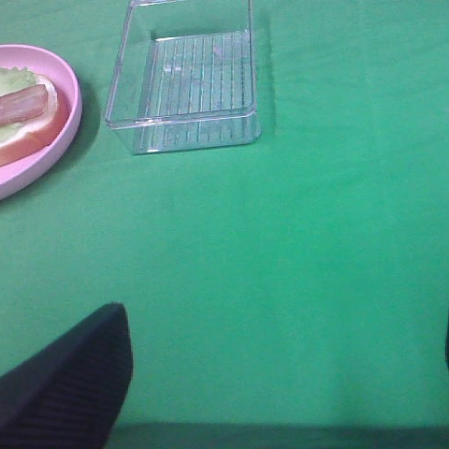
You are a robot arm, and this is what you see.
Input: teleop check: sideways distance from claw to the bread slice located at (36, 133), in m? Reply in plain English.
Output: The side-to-side move that centers the gripper on the bread slice located at (36, 133) is 0.221 m left.
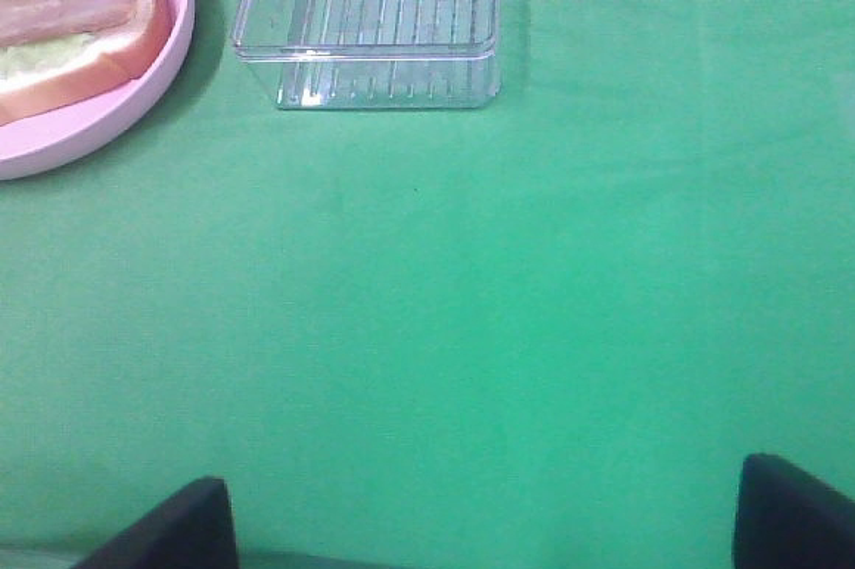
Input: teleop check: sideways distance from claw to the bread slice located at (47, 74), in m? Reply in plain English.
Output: The side-to-side move that centers the gripper on the bread slice located at (47, 74) is 0.220 m left.
